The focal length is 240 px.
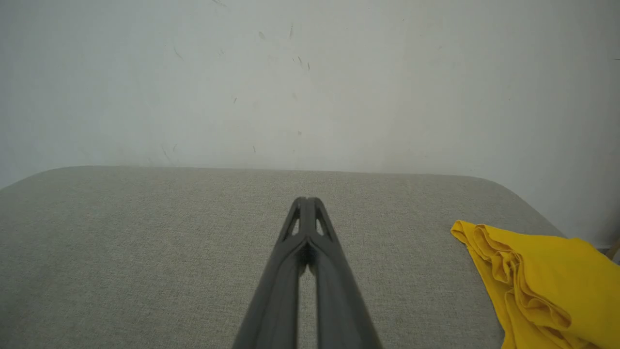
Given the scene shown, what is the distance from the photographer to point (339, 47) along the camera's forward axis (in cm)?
50.1

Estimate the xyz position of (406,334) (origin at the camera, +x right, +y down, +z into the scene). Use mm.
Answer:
(86, 141, 207)

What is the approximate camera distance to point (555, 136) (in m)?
0.528

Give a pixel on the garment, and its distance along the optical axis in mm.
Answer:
[537,281], 203 mm

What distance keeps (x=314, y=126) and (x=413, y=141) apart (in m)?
0.246

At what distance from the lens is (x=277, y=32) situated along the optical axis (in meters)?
0.499

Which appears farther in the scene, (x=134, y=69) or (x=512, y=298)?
(x=134, y=69)

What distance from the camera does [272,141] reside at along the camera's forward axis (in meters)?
0.623

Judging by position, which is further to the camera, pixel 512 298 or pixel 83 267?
pixel 83 267

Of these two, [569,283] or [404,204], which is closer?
[569,283]

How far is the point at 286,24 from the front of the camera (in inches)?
19.31

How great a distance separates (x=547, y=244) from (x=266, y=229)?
1.090ft

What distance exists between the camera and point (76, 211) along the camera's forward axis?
0.364 metres

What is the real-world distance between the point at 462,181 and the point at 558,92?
0.305 m

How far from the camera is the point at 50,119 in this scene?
67.7cm

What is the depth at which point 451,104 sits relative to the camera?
1.741ft

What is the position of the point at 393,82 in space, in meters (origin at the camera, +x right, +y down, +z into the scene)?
(0.187, -0.201, 0.522)

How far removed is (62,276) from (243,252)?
0.675 ft
